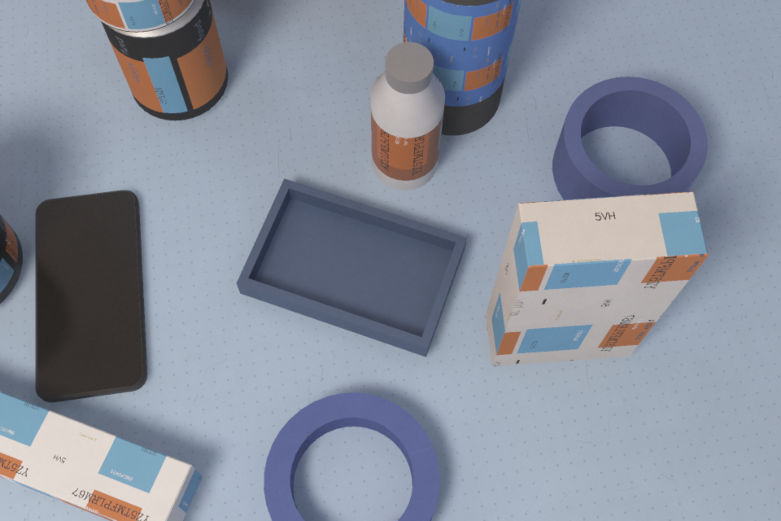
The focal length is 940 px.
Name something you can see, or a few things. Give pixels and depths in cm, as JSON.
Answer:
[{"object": "bottle", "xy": [407, 118], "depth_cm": 60.4}, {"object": "phone", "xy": [89, 297], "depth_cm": 64.3}]

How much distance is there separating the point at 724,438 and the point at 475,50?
300 mm

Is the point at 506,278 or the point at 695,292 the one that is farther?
the point at 695,292

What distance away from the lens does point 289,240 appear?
667mm

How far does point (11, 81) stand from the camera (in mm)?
722

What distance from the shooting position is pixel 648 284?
1.690 ft

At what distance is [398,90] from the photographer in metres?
0.589

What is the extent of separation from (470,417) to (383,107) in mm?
210

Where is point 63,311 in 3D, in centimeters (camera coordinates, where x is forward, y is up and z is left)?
(63.9, -3.4, 22.1)

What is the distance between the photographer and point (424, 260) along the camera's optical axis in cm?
66.2

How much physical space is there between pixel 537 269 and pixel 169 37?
0.298 m

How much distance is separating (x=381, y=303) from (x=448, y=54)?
173mm

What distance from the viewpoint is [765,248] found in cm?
67.2

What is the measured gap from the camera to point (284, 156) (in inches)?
27.48

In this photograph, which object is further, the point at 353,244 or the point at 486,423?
the point at 353,244

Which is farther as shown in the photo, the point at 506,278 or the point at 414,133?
the point at 414,133

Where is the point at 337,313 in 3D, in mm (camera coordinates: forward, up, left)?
(629, -36, 36)

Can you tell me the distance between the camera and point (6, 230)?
631 millimetres
